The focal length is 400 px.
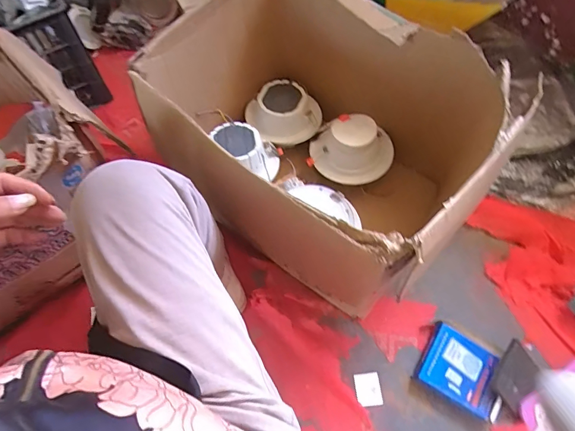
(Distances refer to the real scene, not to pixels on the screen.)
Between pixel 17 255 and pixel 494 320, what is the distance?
896 millimetres

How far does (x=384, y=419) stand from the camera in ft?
2.405

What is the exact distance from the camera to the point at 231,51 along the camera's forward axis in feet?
2.618

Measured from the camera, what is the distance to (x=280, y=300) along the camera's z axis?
31.91 inches

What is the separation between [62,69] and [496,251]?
1.105 meters

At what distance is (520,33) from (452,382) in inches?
41.85

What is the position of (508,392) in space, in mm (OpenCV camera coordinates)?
(397, 318, 721)

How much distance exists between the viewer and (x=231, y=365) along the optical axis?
0.375m

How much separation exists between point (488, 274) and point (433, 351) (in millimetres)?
232

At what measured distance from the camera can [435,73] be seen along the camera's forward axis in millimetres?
764

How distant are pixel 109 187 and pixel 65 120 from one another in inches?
11.16

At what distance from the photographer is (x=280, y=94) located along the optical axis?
3.067 feet

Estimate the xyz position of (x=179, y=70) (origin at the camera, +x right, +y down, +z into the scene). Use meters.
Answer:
(-0.194, -0.262, 0.722)

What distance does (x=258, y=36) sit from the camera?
81.3 cm

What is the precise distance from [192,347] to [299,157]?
64.5cm

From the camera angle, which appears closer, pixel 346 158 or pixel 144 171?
pixel 144 171

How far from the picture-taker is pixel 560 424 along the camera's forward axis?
0.413m

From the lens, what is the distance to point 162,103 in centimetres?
59.1

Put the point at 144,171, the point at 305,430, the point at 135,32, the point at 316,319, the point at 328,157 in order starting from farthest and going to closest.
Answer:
the point at 135,32 → the point at 328,157 → the point at 316,319 → the point at 305,430 → the point at 144,171

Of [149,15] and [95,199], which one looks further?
[149,15]

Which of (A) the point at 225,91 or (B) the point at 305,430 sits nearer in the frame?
(B) the point at 305,430

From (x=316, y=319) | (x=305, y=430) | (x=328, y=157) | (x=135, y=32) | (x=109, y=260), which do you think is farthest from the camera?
(x=135, y=32)

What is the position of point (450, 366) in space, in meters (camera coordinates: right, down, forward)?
(0.304, 0.282, 0.748)
